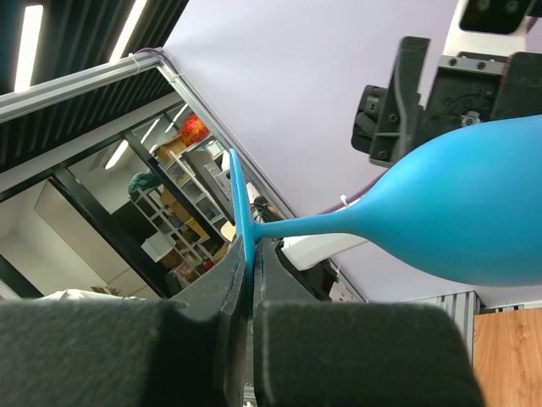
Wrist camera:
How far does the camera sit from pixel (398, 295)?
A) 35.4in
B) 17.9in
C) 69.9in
A
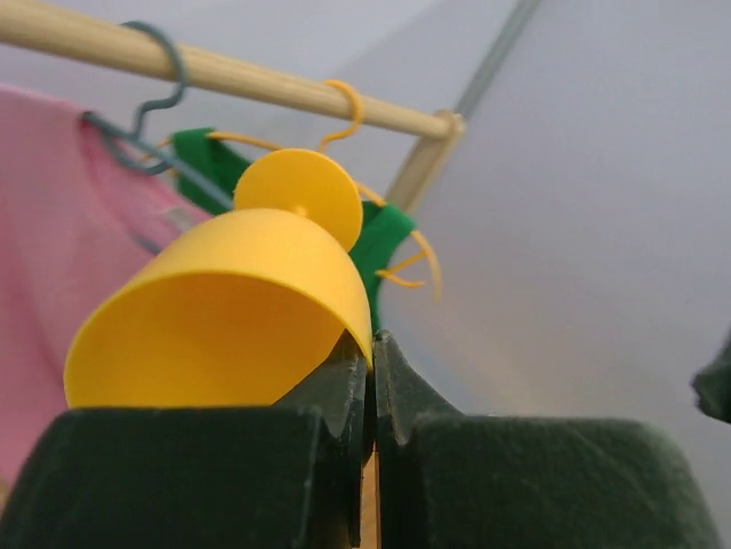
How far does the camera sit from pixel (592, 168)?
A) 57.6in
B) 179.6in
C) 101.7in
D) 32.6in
D
